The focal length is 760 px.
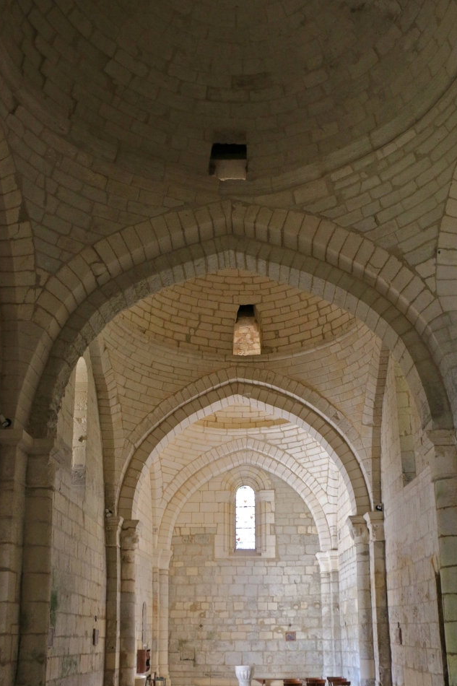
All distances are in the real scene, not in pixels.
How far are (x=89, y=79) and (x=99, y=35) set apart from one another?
0.56 metres

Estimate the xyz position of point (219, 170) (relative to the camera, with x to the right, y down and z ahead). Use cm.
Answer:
(-11, -217, 949)

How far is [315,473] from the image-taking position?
59.3 feet

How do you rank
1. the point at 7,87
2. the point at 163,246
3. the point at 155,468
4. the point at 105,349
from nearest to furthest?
the point at 7,87
the point at 163,246
the point at 105,349
the point at 155,468

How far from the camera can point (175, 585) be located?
1863 cm

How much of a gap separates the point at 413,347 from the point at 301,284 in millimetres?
1694

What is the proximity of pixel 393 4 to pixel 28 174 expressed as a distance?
15.1ft

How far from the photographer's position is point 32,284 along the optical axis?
8.26m

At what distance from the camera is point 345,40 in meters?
9.21

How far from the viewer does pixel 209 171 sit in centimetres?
949

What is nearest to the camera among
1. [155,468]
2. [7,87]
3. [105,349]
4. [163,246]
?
[7,87]

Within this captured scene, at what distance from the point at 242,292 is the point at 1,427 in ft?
24.2

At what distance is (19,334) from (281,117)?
4.32 m

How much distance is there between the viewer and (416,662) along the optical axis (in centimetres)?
1025

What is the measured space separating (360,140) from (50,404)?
472 cm

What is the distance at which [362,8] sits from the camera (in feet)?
29.3

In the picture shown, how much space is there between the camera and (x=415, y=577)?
10.3 meters

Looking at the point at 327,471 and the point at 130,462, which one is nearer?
the point at 130,462

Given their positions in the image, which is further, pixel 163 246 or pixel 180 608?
pixel 180 608

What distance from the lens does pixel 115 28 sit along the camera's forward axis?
9.14 metres

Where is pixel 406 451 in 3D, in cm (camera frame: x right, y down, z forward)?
(264, 161, 1118)

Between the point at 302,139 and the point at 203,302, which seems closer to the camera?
the point at 302,139

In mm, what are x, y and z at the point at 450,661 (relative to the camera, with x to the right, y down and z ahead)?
(2160, 3095, 7357)
